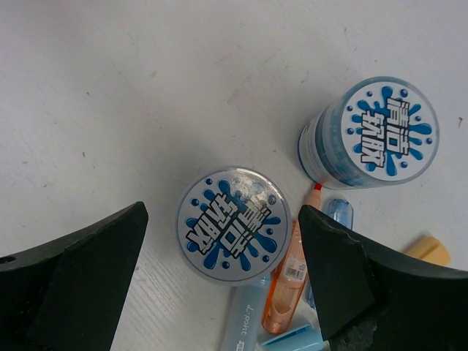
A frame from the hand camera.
> For the light blue cap at column 304, row 338, what's the left/right correction for the gripper? I need it in m. Return JSON. Use signs: + is right.
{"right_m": 0.057}
> Distance of the yellow cap at column 429, row 250 from the gripper fingertips? I need it in m. Return JSON.
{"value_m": 0.176}
> Find the distance between the light blue cap at column 304, row 338 and the camera. I need it in m. Return JSON.
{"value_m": 0.203}
